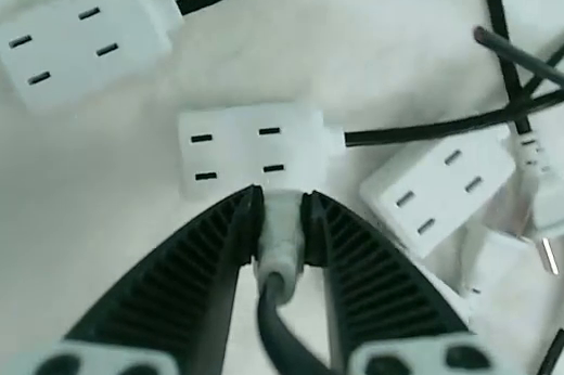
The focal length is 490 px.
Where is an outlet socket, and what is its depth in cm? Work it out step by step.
Pixel: (246, 150)
Edge pixels: (180, 153), (344, 144)
Apparent span = sqrt((344 - 180)**2 + (153 - 144)**2) = 164 px
Real span ~ 5.4 cm
Distance from the camera = focal length * real span / apparent span = 490 * 5.4 / 164 = 16.1 cm
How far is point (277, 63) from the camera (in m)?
0.177
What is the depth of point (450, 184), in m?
0.167
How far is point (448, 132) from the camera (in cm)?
16.5
